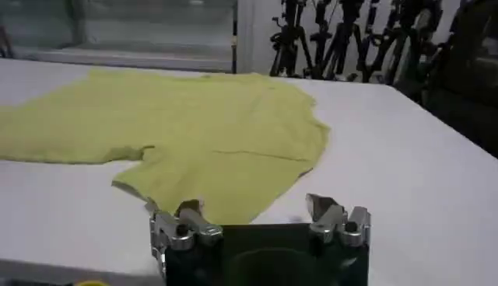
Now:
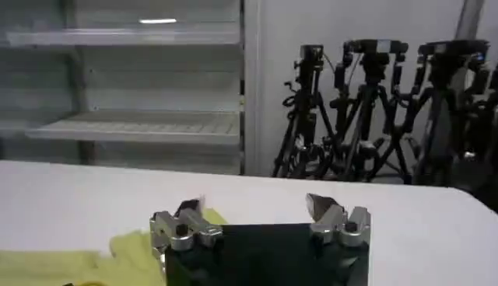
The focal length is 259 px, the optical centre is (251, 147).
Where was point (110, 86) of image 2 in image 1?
[108, 17]
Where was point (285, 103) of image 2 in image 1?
[272, 39]
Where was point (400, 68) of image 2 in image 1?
[375, 8]
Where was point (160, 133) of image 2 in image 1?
[162, 58]
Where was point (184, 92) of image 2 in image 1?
[179, 26]
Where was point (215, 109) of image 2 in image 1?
[208, 44]
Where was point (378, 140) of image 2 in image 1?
[351, 75]
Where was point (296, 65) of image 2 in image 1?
[283, 1]
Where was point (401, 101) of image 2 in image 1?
[373, 39]
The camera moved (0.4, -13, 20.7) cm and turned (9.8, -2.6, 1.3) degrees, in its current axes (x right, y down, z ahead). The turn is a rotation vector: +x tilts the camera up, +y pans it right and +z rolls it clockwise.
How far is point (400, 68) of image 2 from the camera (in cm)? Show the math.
In image 1: (375, 8)
Lens distortion: small
Corrected for the turn = (375, 8) rotated by (-9.8, 2.6, -1.3) degrees = (377, 56)
Parallax in x = 377 - 400 = -23 px
Pixels from centre = 377 - 251 = 126 px
Depth = (focal length × move right - pixels from centre × move ahead) / parallax = (259 × 0.4 - 126 × 20.7) / (-23) = (103.6 - 2608.2) / (-23) = -2504.6 / (-23) = 108.9 cm
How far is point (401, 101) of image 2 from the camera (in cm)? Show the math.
In image 1: (373, 39)
Lens distortion: small
Corrected for the turn = (373, 39) rotated by (-9.8, 2.6, -1.3) degrees = (379, 84)
Parallax in x = 379 - 401 = -22 px
Pixels from centre = 379 - 251 = 128 px
Depth = (focal length × move right - pixels from centre × move ahead) / parallax = (259 × 0.4 - 128 × 20.7) / (-22) = (103.6 - 2649.6) / (-22) = -2546 / (-22) = 115.7 cm
